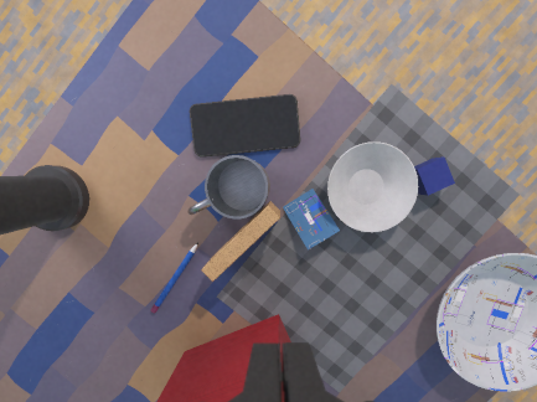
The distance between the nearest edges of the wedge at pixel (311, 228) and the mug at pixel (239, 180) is 0.025 m.
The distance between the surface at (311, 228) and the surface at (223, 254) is 0.127 m.
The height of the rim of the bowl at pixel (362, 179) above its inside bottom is 0.037 m.
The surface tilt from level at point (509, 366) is 51°.
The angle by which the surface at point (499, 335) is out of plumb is 90°.
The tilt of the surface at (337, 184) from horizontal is 49°.
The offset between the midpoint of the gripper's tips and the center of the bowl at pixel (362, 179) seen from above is 0.125 m.
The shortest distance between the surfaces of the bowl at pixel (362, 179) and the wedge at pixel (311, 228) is 0.015 m.
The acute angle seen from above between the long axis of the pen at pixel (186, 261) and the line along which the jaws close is 56°.
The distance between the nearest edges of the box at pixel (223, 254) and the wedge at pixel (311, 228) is 0.005 m.
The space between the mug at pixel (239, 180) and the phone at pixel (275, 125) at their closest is 0.007 m.
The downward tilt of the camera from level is 85°.
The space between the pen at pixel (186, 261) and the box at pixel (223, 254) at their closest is 0.026 m.
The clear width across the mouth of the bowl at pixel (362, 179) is 0.111 m.
